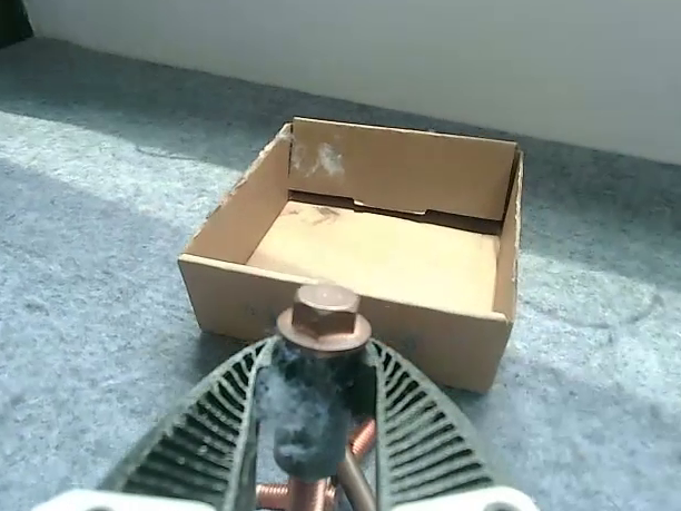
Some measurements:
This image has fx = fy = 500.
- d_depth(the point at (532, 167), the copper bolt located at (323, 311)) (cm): 28.8
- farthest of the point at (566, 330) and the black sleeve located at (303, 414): point at (566, 330)
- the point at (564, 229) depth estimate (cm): 32.9
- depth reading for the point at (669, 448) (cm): 21.3
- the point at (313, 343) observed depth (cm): 10.4
